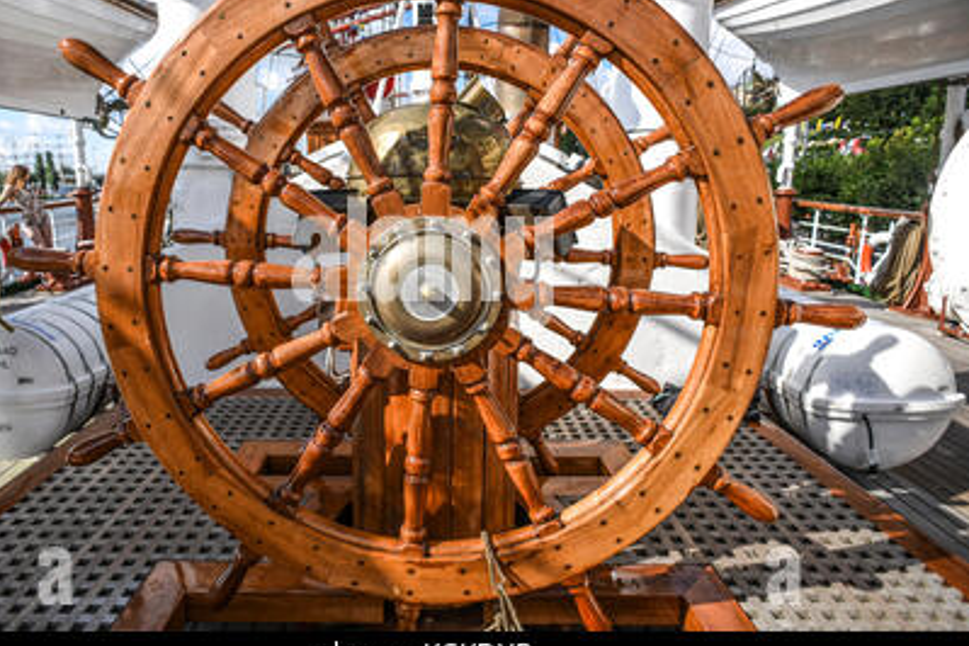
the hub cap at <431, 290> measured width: 1 ft
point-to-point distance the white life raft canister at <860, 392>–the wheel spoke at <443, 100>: 7 ft
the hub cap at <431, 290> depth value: 5 ft
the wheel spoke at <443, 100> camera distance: 5 ft
